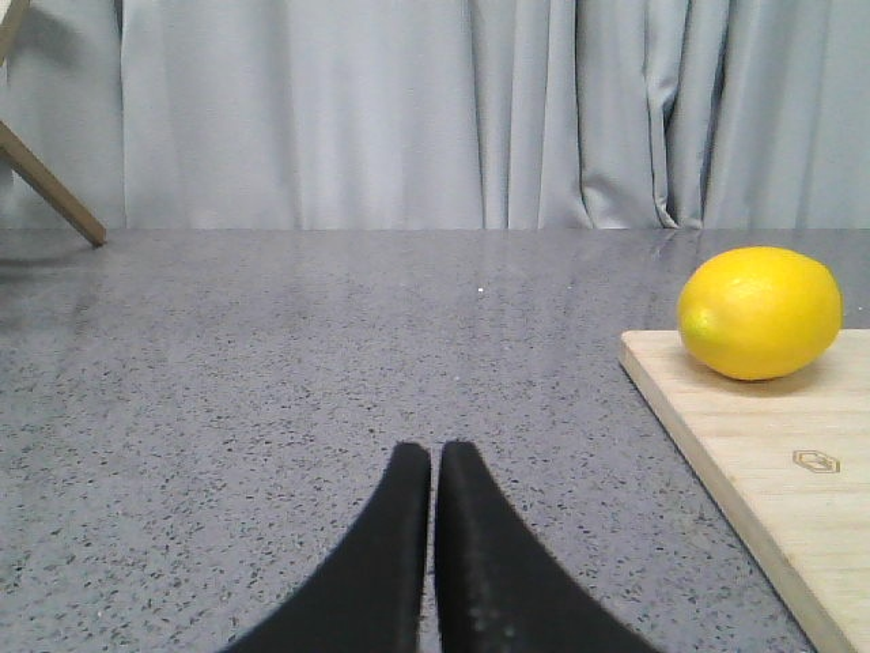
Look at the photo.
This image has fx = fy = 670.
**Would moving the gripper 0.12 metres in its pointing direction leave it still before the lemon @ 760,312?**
Yes.

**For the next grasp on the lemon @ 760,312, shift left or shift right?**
Right.

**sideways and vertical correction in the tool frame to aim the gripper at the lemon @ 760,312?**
0.148 metres to the right, 0.039 metres down.

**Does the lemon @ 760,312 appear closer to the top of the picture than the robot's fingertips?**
Yes.

